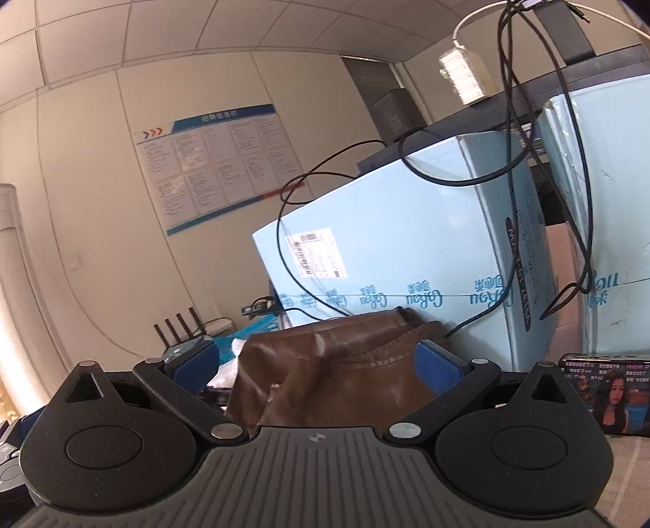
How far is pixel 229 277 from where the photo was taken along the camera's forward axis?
194.1 cm

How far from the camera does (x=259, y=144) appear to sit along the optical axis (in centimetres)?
215.6

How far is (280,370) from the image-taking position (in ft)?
1.089

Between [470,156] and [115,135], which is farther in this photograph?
[115,135]

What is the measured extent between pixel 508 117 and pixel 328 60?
10.781 feet

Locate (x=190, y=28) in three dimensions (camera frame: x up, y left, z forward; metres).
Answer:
(1.744, 0.895, 1.519)

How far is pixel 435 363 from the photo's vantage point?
0.109 m

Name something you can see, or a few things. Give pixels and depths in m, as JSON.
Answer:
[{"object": "brown leather garment", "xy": [333, 377], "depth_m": 0.292}]

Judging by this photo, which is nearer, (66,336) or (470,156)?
(470,156)

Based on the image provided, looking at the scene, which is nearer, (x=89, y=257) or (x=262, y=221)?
(x=89, y=257)

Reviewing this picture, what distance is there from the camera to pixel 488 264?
0.226 m

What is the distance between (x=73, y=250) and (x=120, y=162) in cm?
63.8

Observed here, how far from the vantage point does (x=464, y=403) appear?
64 mm

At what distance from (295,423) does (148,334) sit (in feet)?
5.482

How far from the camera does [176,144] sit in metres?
1.804

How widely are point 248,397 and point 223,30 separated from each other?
2.515m

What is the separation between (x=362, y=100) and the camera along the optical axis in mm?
2884

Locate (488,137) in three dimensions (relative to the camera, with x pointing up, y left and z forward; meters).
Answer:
(0.120, -0.156, 0.220)
